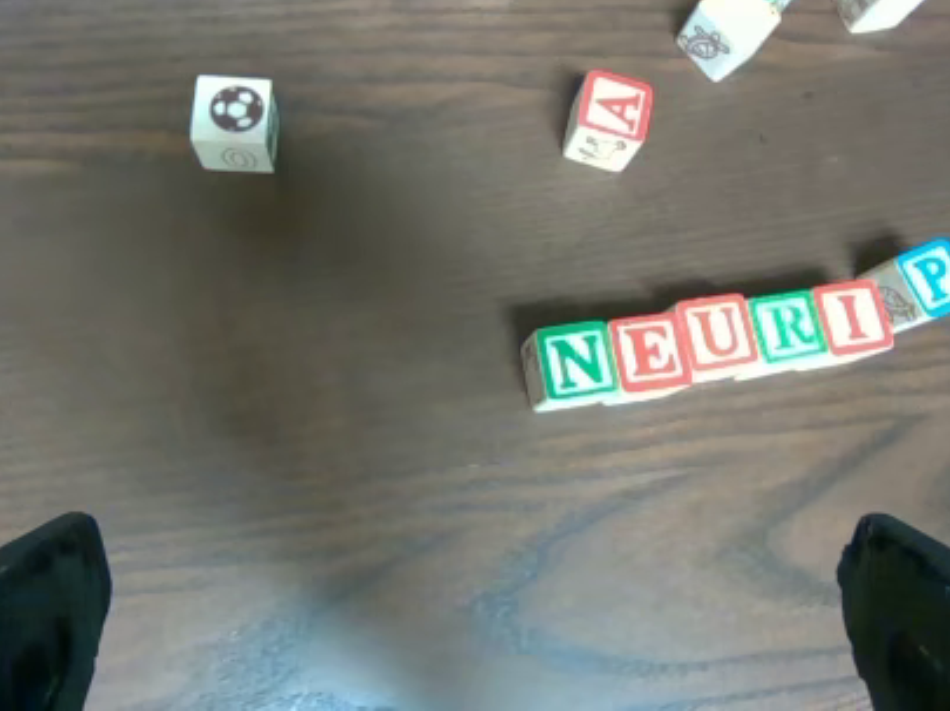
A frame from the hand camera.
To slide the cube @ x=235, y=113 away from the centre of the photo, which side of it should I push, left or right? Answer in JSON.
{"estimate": "right"}
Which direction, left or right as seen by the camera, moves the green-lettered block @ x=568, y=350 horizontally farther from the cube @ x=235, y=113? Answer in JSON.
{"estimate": "right"}
